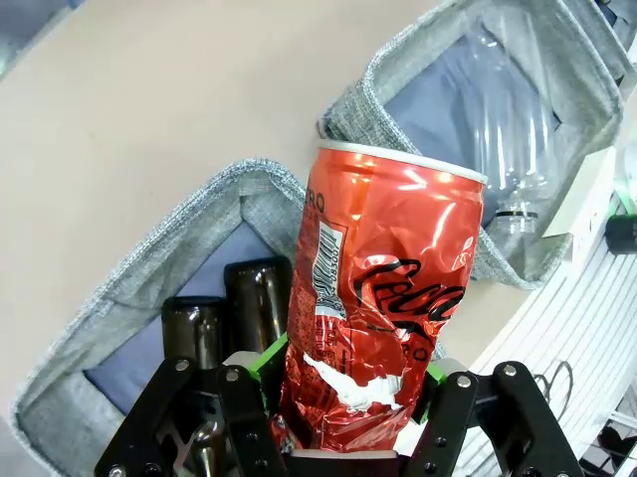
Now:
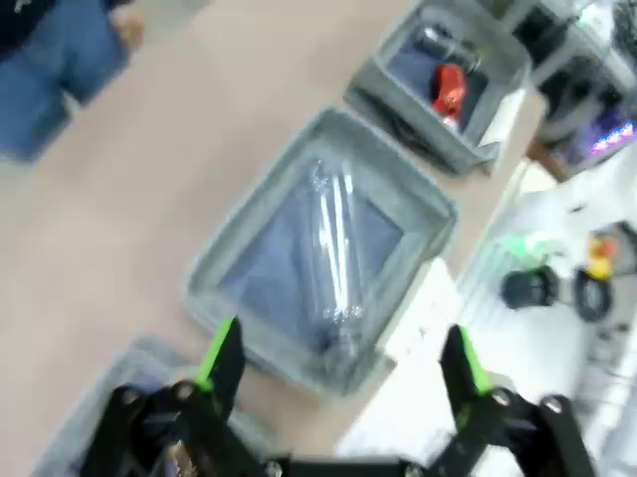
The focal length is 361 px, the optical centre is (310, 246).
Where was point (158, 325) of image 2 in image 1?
hidden
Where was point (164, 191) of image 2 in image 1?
[357, 24]
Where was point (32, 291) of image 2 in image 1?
[155, 87]
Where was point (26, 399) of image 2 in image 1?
[100, 234]
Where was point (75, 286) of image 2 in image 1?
[223, 93]
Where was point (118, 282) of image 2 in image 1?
[287, 103]
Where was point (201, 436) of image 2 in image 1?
on the gripper
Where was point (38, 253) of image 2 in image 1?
[177, 44]
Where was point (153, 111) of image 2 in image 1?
out of view
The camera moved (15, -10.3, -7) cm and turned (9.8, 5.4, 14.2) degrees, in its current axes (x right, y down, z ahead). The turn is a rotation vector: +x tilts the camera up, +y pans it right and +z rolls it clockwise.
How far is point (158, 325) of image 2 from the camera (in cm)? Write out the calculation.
Match in image 1: hidden, so can't triangulate
Estimated depth ≈ 37.3 cm
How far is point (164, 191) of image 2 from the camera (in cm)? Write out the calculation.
Match in image 1: (357, 24)
Lens distortion: too large to triangulate
Estimated depth ≈ 42.7 cm
